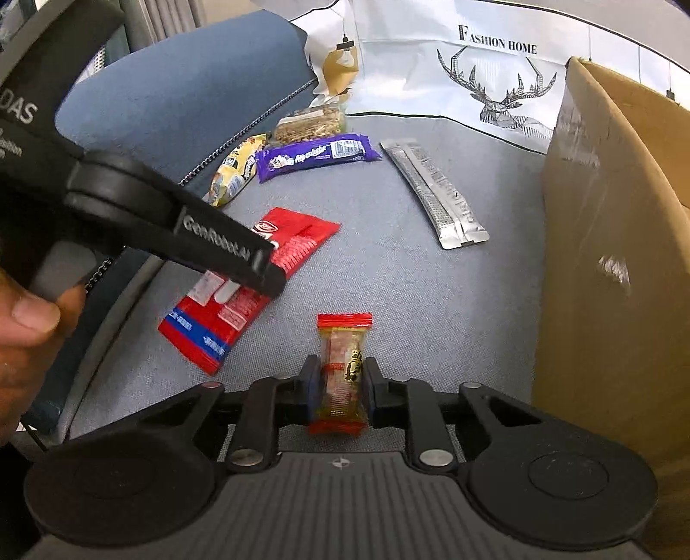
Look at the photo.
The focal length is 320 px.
Prompt: How much distance separates the camera from the point at x=241, y=409? Give it in inches. Answer in a sentence.
Response: Along the camera's viewing axis, the point at x=241, y=409 is 3in out.

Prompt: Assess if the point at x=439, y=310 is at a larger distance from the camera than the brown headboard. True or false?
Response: No brown headboard in view, so I can't say.

